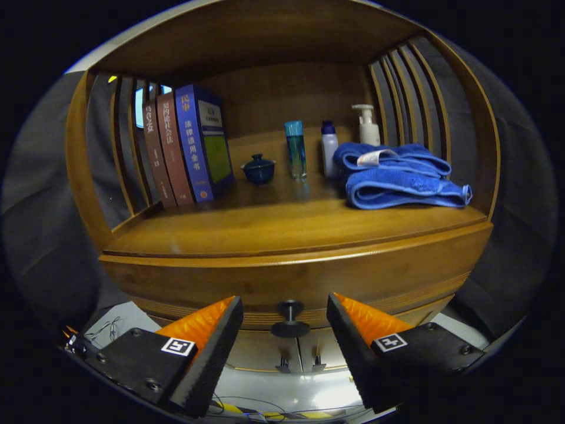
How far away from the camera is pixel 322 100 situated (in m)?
0.395

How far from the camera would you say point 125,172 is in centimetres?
23.9

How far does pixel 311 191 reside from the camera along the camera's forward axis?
30.5cm

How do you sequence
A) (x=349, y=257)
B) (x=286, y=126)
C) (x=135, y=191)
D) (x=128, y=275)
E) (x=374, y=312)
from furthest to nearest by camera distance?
(x=286, y=126)
(x=135, y=191)
(x=128, y=275)
(x=349, y=257)
(x=374, y=312)

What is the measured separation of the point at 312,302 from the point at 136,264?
0.617ft

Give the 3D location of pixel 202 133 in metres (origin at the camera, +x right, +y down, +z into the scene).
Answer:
(-0.145, -0.164, 0.303)

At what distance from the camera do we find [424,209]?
189mm

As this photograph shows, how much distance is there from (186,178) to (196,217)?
0.376 ft

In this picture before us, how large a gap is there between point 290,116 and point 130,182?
38.4 cm

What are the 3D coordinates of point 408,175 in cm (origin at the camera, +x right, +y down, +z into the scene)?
(14.5, -4.9, 18.4)

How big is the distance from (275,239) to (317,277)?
0.055 metres

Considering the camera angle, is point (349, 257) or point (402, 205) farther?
point (402, 205)

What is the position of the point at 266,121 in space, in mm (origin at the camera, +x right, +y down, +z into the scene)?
(-38, -255, 422)

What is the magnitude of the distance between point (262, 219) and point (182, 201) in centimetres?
21.0

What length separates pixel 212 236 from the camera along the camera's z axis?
0.195 meters

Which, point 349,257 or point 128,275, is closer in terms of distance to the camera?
point 349,257

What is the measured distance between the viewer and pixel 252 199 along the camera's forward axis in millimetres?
301

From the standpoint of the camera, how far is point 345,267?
0.143m

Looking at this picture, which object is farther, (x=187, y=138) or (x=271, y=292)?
(x=187, y=138)

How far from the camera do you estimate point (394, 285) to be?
15.1 centimetres

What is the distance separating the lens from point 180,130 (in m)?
0.280

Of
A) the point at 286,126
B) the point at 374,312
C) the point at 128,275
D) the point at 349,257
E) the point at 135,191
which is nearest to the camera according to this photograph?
the point at 374,312

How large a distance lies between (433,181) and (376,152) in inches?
3.22
